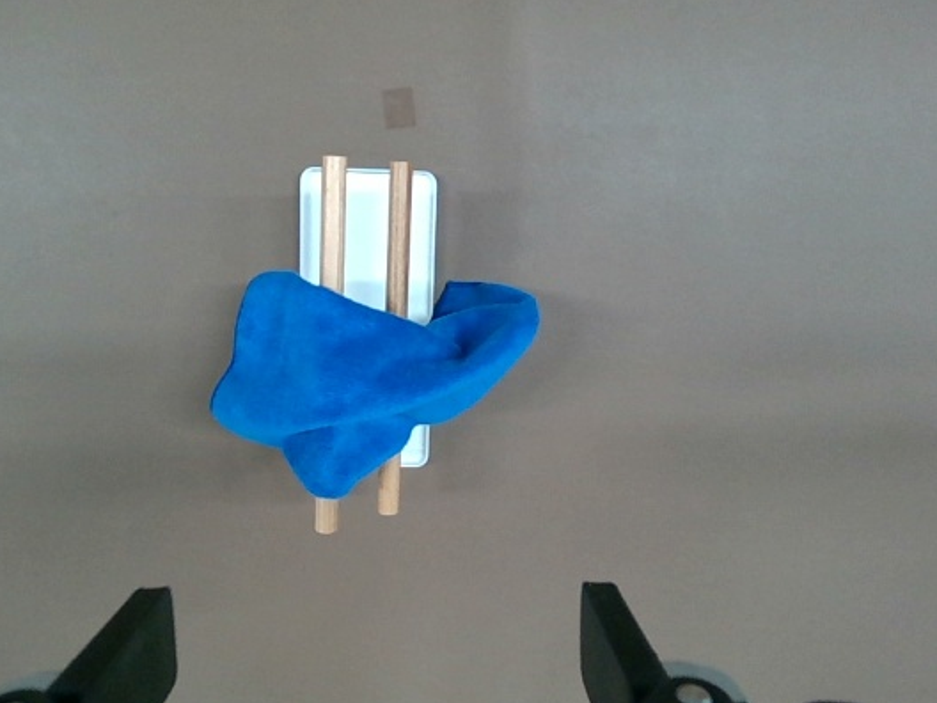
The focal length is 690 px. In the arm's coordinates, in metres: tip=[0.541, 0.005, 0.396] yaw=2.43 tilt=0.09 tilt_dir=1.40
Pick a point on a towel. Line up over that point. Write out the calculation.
Towel: pixel (366, 375)
Spot straight below the gripper: (386, 372)
Error right in the image ~ -0.012 m
Error up in the image ~ -0.001 m
Image right, in the arm's axes = (cos(yaw), sin(yaw)) = (cos(2.43), sin(2.43)) = (-0.757, 0.653)
Image up, in the arm's axes = (-sin(yaw), cos(yaw)) = (-0.653, -0.757)
Move = error right * image right + error up * image up = -0.012 * (-0.757, 0.653) + (-0.001) * (-0.653, -0.757) = (0.010, -0.007) m
New position = tip + move = (0.541, 0.005) + (0.010, -0.007) = (0.551, -0.002) m
Distance to move = sqrt(0.010**2 + (-0.007)**2) = 0.012 m
Lined up already (within 0.02 m)? 0.012 < 0.02, so yes
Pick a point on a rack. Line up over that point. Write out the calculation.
Rack: pixel (366, 224)
Spot straight below the gripper: (386, 372)
Error right in the image ~ -0.011 m
Error up in the image ~ 0.087 m
Image right, in the arm's axes = (cos(yaw), sin(yaw)) = (cos(2.43), sin(2.43)) = (-0.757, 0.653)
Image up, in the arm's axes = (-sin(yaw), cos(yaw)) = (-0.653, -0.757)
Move = error right * image right + error up * image up = -0.011 * (-0.757, 0.653) + 0.087 * (-0.653, -0.757) = (-0.048, -0.073) m
New position = tip + move = (0.541, 0.005) + (-0.048, -0.073) = (0.493, -0.068) m
Distance to move = sqrt((-0.048)**2 + (-0.073)**2) = 0.087 m
Lined up already (within 0.02 m)? 0.087 >= 0.02, so no
